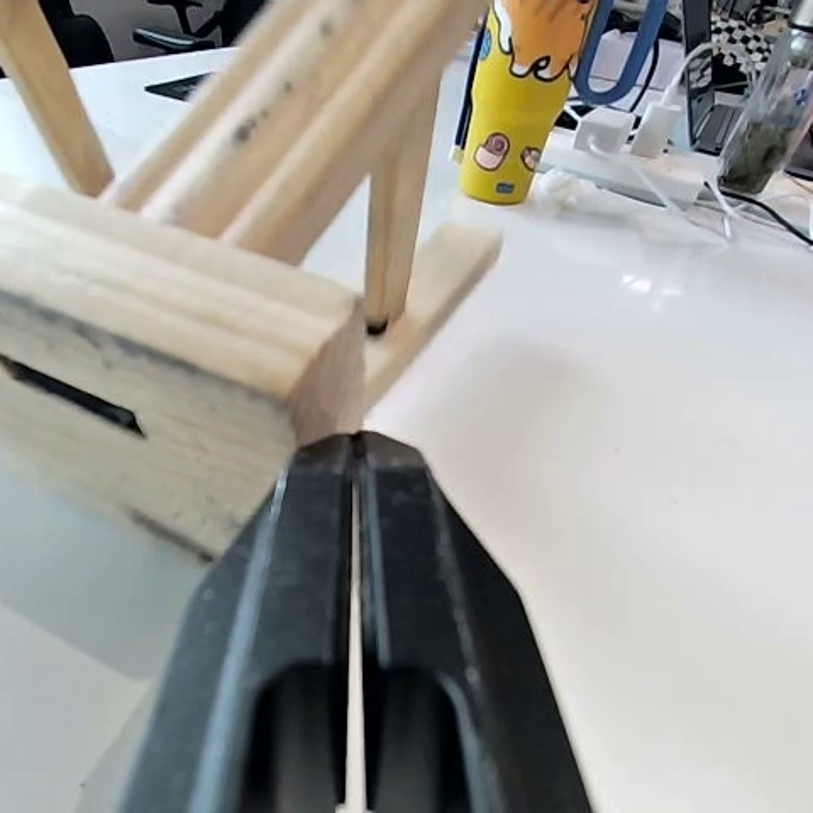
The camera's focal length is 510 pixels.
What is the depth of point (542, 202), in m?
0.489
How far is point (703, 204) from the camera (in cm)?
50.8
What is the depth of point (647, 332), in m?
0.335
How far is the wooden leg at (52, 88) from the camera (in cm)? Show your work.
True size ≈ 2.1 cm
Opposite edges: (25, 104), (69, 79)
Size in pixels = sqrt((69 - 25)^2 + (104 - 79)^2) = 51 px
Distance from the camera = focal length * true size / size in pixels = 510 * 2.1 / 51 = 21.0 cm
